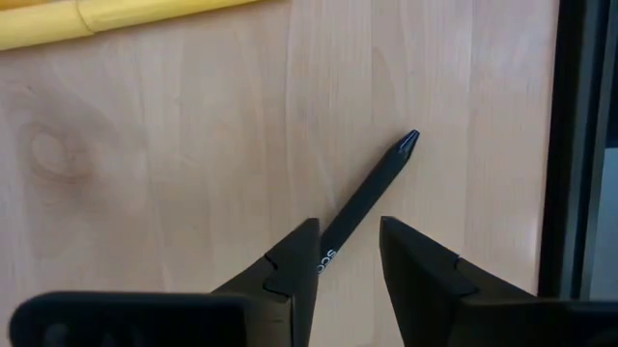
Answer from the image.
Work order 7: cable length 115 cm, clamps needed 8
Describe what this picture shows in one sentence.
A black gripper reaches toward a slim black pen-like object on a light wooden surface, with part of a long yellow object at the top left.
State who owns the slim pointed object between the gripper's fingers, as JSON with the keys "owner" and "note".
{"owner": null, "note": "The photo can't show who owns it."}
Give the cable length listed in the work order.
115 cm
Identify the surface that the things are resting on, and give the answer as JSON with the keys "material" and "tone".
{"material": "wood or wood-look", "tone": "light"}
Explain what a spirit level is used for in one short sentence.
It shows whether a surface is level or upright.
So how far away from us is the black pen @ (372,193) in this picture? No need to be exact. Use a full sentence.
From where the picture was taken, the black pen @ (372,193) is about 5 inches away.
